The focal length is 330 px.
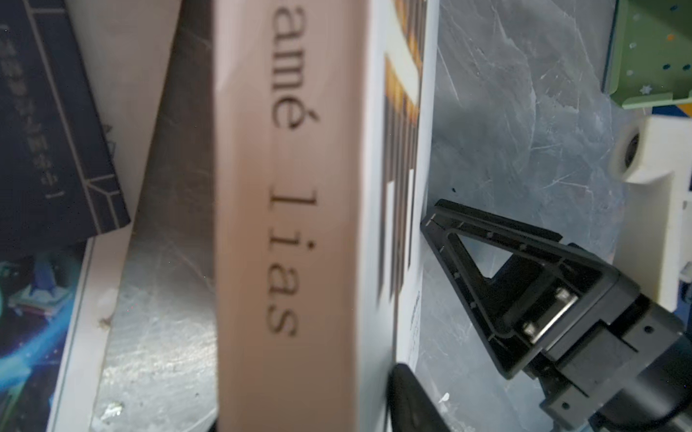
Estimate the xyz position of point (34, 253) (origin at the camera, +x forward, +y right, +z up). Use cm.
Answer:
(10.9, -10.9, -1.2)

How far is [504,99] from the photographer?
28.0 cm

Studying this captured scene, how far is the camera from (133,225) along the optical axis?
0.13 meters

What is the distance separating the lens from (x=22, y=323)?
0.362 feet

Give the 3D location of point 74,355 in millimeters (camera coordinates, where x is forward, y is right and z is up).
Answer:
(121, -102, -49)

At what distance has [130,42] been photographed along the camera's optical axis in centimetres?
11.5

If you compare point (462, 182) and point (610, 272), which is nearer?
point (610, 272)

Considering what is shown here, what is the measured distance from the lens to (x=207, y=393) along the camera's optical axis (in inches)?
6.46

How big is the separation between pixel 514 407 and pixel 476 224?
302 mm

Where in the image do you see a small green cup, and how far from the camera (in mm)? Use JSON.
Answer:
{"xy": [682, 11], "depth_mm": 352}

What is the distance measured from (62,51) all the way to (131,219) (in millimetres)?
58

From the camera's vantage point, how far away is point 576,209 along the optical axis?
0.40 metres

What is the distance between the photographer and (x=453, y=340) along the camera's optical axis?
0.941ft

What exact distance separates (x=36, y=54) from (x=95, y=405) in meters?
0.13

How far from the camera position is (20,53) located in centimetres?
9.2

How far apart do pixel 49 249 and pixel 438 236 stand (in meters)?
0.17

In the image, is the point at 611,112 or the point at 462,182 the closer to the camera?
the point at 462,182

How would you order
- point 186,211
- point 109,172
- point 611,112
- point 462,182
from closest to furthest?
point 109,172
point 186,211
point 462,182
point 611,112
